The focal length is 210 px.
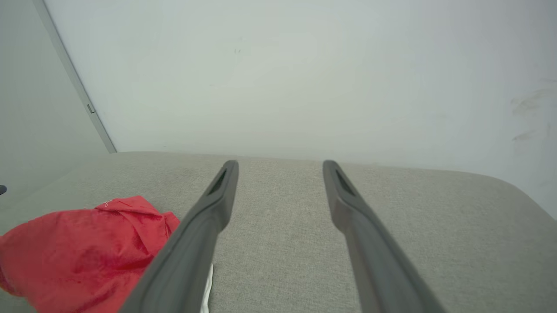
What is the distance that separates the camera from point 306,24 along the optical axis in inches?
20.47

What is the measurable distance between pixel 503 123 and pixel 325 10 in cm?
52.6

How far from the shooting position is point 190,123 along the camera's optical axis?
747 millimetres

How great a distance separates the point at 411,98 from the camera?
53.8 cm

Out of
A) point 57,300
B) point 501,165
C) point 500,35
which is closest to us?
point 57,300

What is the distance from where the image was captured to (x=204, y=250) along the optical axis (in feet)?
0.222

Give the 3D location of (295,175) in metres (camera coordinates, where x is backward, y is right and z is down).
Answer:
(-0.456, 0.037, 0.045)

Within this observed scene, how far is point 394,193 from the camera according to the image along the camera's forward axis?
38.6 cm

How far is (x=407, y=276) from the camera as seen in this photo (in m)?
0.058

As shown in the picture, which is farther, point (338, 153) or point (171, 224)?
point (338, 153)

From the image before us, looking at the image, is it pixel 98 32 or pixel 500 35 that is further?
pixel 98 32

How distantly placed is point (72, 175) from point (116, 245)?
1.467 ft

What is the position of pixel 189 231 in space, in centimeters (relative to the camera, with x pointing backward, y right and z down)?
(-6.8, -2.9, 2.5)

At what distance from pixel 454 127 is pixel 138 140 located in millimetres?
1077

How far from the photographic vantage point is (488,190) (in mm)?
386

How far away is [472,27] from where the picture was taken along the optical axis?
442mm

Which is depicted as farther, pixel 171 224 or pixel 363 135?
pixel 363 135

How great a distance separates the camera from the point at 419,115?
552mm

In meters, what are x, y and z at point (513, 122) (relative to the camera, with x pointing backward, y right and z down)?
(-0.504, 0.592, -0.079)

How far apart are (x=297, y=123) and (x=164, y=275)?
2.002ft

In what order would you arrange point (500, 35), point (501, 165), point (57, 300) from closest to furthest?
point (57, 300) < point (500, 35) < point (501, 165)

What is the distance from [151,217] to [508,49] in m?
0.784

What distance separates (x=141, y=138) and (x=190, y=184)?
55.4 cm
